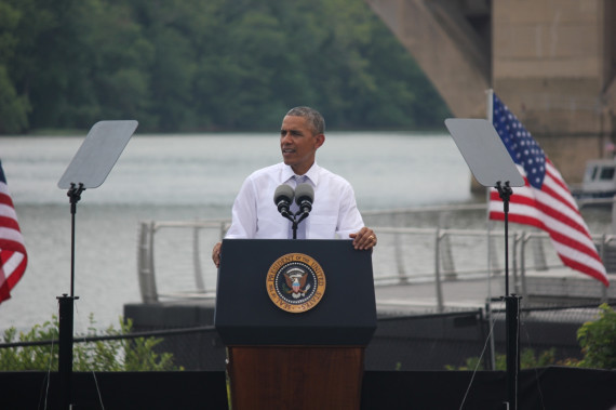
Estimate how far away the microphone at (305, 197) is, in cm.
1294.5
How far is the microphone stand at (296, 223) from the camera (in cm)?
1307.0
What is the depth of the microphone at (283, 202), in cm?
1296.1
